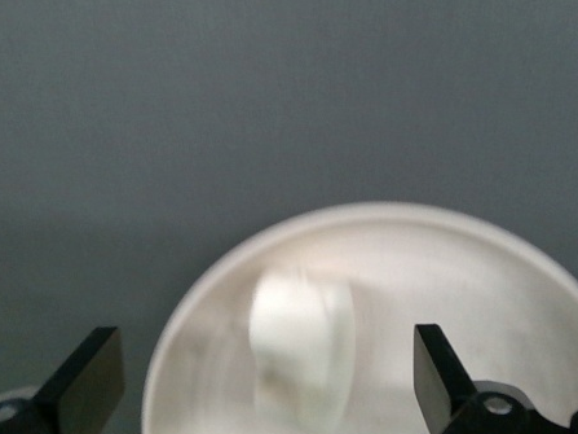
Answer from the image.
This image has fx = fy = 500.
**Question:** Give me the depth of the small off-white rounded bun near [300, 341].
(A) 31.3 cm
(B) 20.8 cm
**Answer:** B

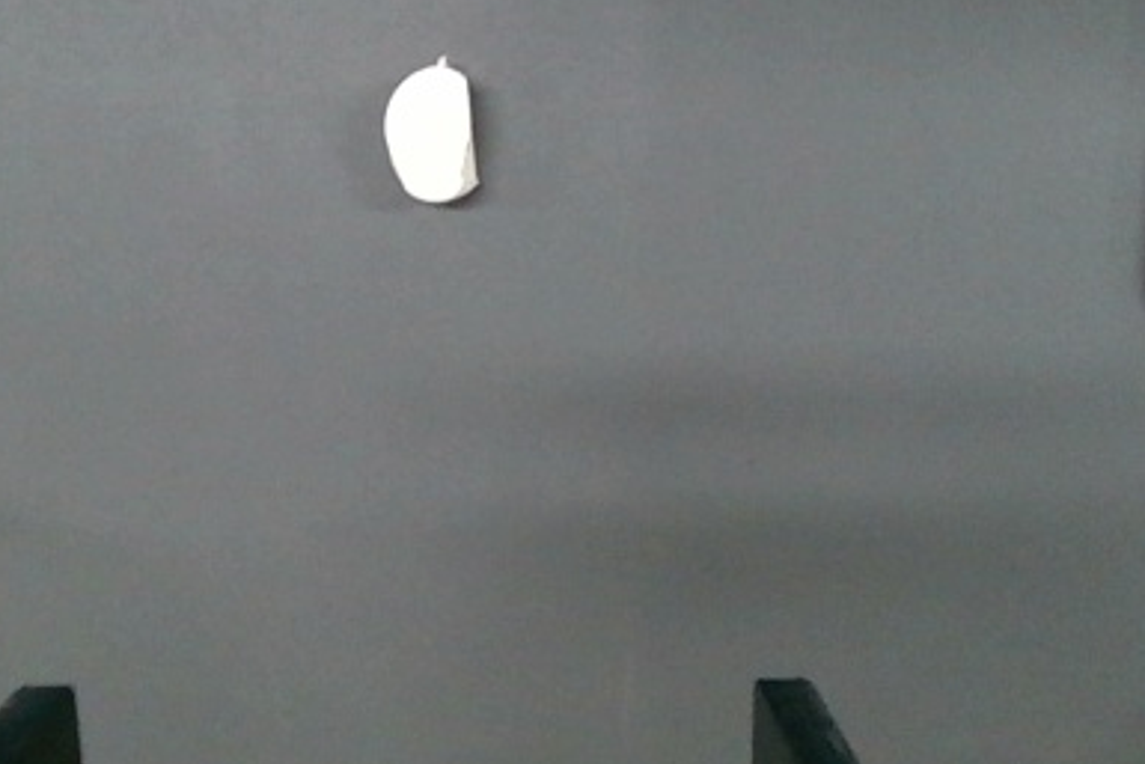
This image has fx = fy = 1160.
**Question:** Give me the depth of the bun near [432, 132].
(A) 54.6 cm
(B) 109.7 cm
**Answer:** A

